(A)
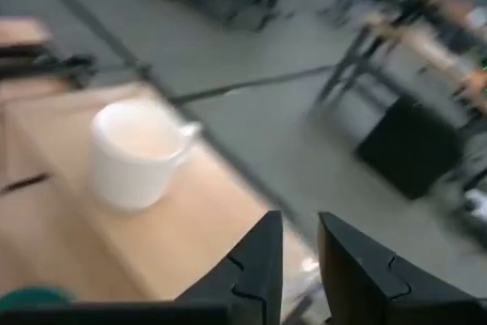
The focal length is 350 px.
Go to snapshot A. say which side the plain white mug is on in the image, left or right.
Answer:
left
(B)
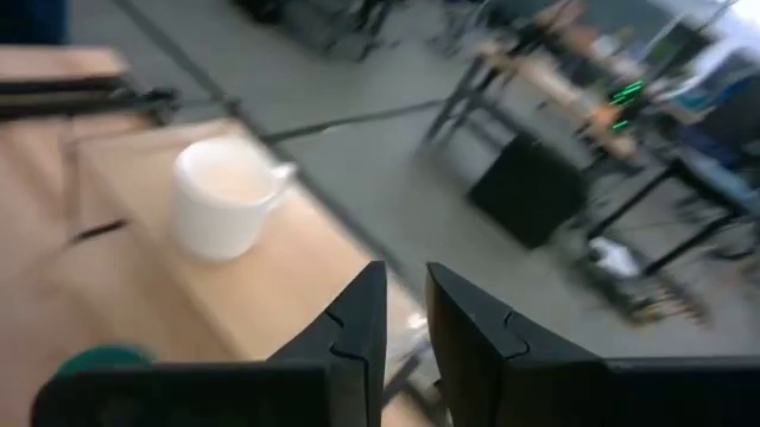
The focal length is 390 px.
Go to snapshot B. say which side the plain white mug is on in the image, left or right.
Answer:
left
